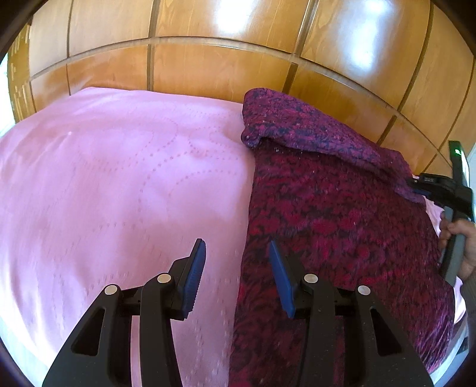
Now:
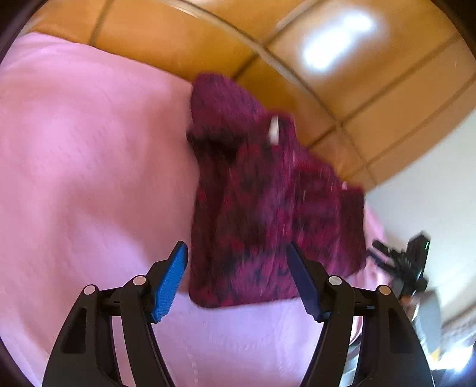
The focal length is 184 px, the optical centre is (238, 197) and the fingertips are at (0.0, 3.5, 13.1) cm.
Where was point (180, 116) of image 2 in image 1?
[238, 129]
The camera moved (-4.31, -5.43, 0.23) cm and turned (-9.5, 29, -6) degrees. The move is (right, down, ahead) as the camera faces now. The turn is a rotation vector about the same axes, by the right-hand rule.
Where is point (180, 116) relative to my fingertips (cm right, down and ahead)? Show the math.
Match in image 1: (238, 129)
Lens distortion: too large to triangulate
Estimated depth ≈ 25.6 cm
Right of the camera ≈ -9.0 cm
Down from the camera ≈ -12.6 cm
Offset = (right, down, depth) - fingertips = (-9.0, -12.6, 25.6) - (0.0, 3.5, 13.1) = (-9.0, -16.1, 12.5) cm
Would the fingertips close on that exact spot? no
